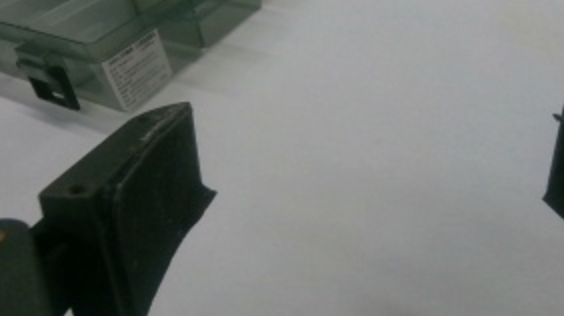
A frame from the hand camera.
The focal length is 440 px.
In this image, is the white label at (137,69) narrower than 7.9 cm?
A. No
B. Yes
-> B
